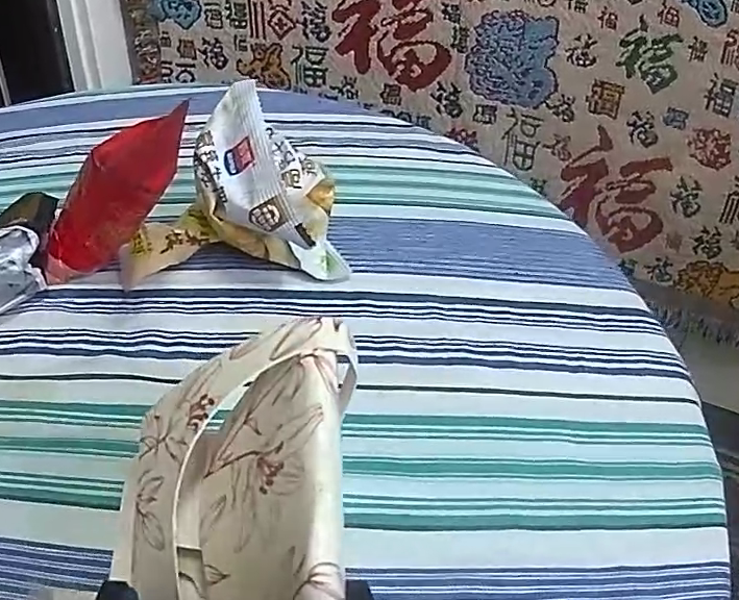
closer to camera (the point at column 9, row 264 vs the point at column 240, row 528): the point at column 240, row 528
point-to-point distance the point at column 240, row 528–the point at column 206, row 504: 0.010 metres
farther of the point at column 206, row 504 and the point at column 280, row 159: the point at column 280, row 159
